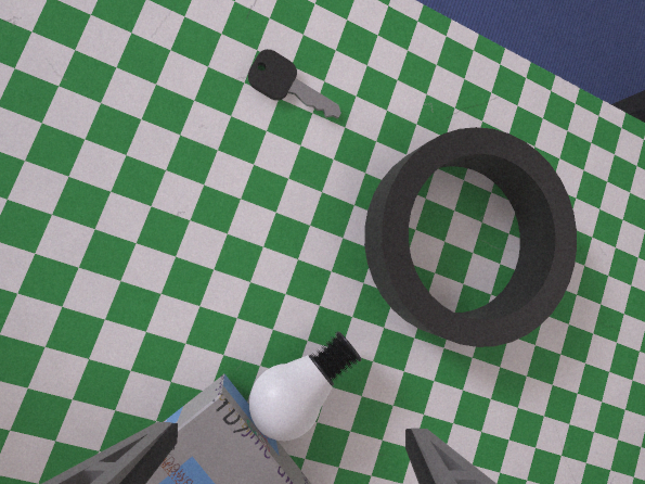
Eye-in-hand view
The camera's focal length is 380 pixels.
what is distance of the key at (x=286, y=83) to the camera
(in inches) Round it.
Approximately 7 inches.
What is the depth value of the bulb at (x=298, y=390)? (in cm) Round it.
Close to 15 centimetres.
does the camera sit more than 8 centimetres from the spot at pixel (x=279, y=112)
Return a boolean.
true
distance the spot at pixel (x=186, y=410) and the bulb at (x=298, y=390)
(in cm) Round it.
My estimate is 5 centimetres.
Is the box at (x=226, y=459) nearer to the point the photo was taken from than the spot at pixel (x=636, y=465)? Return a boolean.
true
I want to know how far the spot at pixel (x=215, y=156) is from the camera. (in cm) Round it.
That's 18 centimetres.
